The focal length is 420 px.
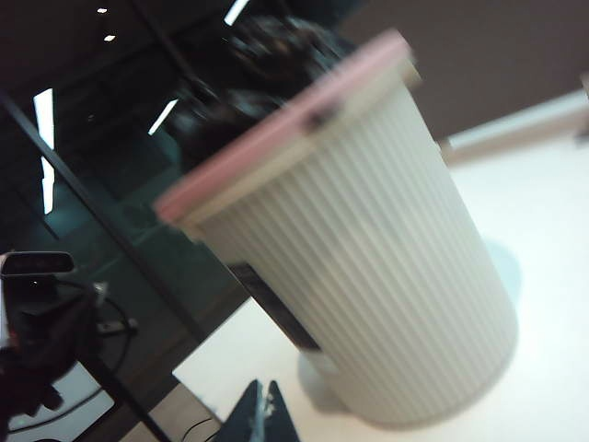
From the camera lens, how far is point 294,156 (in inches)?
10.39

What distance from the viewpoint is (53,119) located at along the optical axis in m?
3.324

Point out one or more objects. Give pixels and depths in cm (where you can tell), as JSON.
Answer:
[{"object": "can", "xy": [368, 277], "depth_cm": 30.6}, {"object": "ring lid", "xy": [286, 121]}, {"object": "bag", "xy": [268, 51], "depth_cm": 33.6}]

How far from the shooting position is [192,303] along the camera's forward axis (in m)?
3.594

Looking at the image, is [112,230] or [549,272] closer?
[549,272]

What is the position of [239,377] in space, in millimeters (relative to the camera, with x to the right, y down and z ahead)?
(-87, 229, 612)

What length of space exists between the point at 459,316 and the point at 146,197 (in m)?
3.560

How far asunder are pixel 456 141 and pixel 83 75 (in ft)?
11.080

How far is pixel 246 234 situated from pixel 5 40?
323.5cm

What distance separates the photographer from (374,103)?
0.278 meters

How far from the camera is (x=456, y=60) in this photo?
77.7cm

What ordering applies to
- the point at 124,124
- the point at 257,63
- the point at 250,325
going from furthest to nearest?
the point at 124,124, the point at 250,325, the point at 257,63

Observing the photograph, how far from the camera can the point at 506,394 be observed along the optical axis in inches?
12.95

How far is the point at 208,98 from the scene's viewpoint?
14.80 inches

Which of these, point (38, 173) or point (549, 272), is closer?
point (549, 272)

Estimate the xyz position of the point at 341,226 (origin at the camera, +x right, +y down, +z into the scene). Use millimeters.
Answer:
(29, 5, 292)

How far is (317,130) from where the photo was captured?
26.2cm

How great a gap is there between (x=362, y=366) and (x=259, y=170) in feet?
0.605
